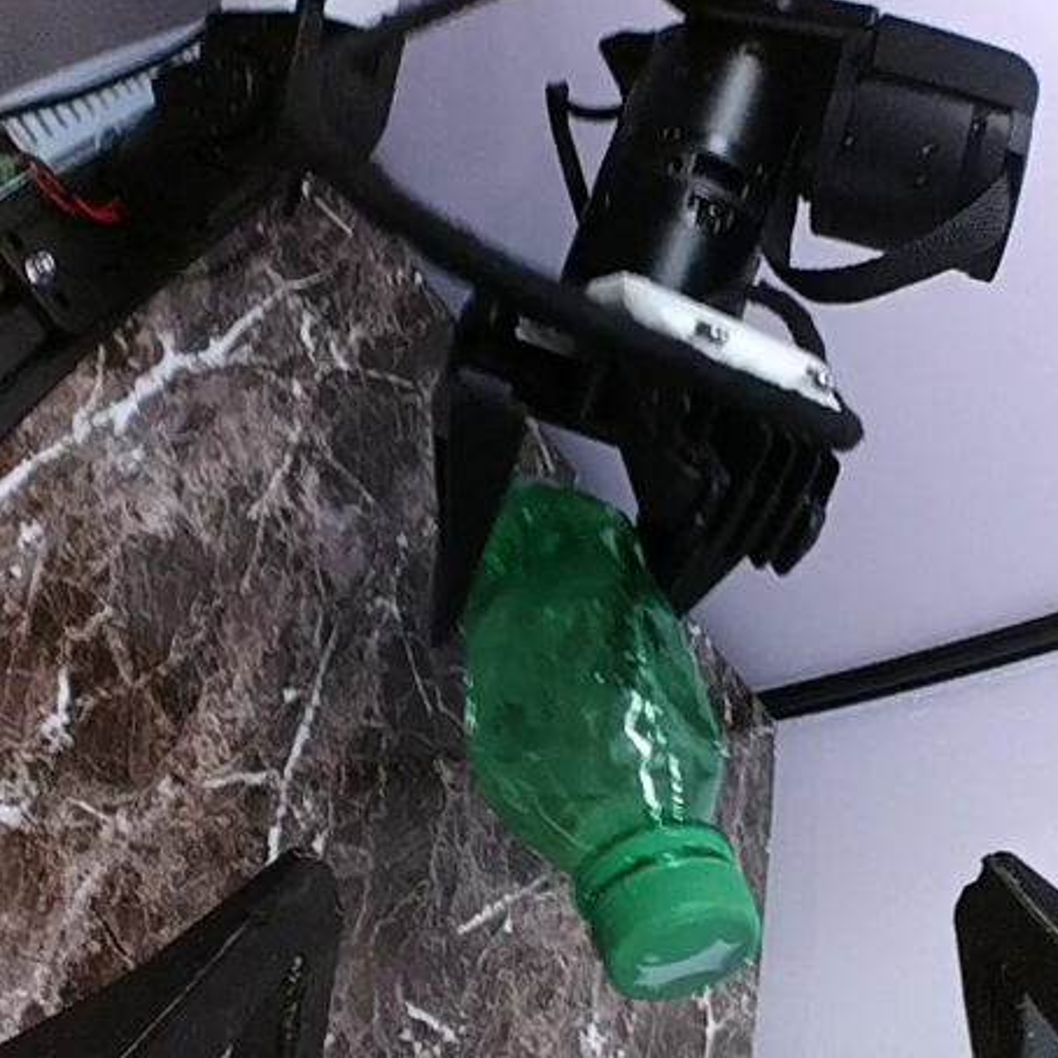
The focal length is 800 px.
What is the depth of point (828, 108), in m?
0.20
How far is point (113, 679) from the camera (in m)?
0.26
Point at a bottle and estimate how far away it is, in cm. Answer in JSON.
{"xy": [595, 742], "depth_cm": 15.8}
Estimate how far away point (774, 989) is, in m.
0.66
